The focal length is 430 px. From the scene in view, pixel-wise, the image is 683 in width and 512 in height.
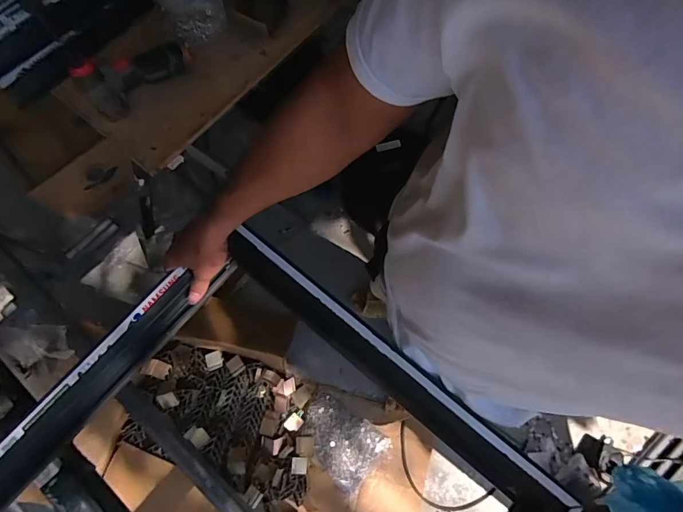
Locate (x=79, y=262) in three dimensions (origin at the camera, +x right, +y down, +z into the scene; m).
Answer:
(-0.817, 0.019, 1.344)

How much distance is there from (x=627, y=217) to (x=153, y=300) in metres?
0.552

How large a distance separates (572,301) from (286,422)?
43.68 inches

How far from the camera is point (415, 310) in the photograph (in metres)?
0.397

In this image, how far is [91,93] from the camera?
72.9 cm

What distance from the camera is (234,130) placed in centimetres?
128.2

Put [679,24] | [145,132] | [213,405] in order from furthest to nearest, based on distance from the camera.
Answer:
[213,405]
[145,132]
[679,24]

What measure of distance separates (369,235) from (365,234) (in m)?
0.014

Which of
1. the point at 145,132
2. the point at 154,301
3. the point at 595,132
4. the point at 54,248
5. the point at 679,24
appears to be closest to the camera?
the point at 679,24

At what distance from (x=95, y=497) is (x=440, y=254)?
1.818 feet

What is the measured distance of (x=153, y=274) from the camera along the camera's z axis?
1387 mm

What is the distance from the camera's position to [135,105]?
0.760 metres

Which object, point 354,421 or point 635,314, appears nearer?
point 635,314

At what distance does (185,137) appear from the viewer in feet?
2.564

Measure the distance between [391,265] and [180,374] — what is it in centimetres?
92.0

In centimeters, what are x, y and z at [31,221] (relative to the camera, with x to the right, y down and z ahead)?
(-110.6, -12.2, 153.8)

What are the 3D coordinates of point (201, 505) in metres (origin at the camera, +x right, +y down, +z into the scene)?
(-0.327, 0.585, 1.008)

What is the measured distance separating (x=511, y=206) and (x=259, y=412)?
110.6cm

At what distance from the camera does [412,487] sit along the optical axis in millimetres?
1216

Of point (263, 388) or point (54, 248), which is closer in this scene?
point (263, 388)

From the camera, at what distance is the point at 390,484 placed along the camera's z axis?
3.980ft

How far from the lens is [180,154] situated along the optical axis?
0.782 meters

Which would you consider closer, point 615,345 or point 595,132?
point 595,132
